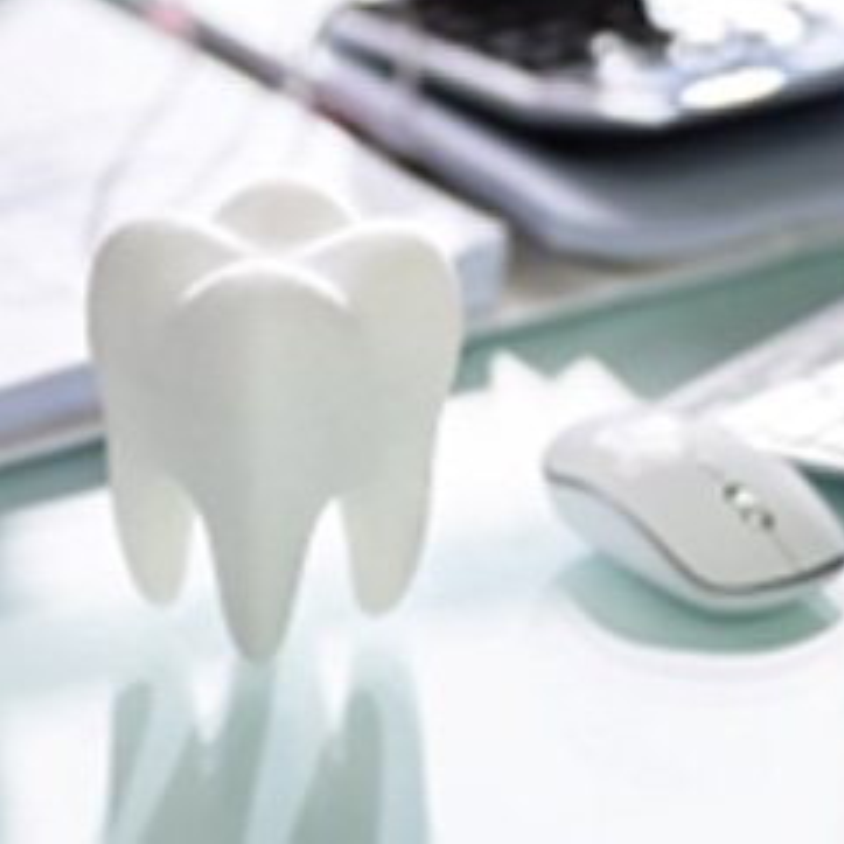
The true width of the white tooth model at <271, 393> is 0.09 m.
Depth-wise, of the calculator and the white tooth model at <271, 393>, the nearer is the white tooth model.
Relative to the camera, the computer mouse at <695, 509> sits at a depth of 1.36 m.
